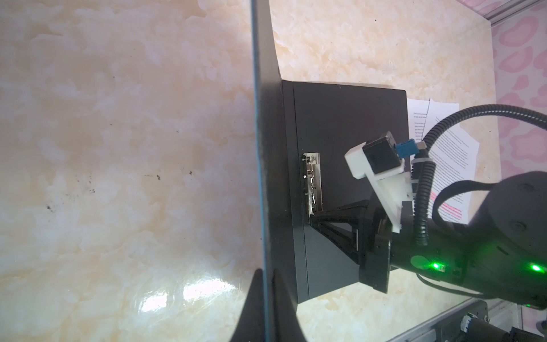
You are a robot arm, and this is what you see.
Measure the files @ [443, 148] to the metal clip @ [312, 183], straight line. Tell me briefly.
The Euclidean distance from the files @ [443, 148] to the metal clip @ [312, 183] measures 0.381 m.

Measure point [230, 161] to point [226, 132], straight line. Tell me briefly.
The Euclidean distance from point [230, 161] to point [226, 132] measures 0.035 m.

Measure point [214, 14] to point [224, 225], straight line. Tell me briefly.
The Euclidean distance from point [214, 14] to point [224, 225] measures 0.257 m.

Measure point [212, 76] to point [136, 60], straight line. Tell me briefly.
The Euclidean distance from point [212, 76] to point [136, 60] measures 0.083 m.

I want to know how far the metal clip @ [312, 183] is from the camera. Tell me briefly.
From where the picture was taken, the metal clip @ [312, 183] is about 0.286 m away.

Give me the depth of the files @ [443, 148]. Tell me briefly.
Seen from the camera, the files @ [443, 148] lies at a depth of 0.442 m.

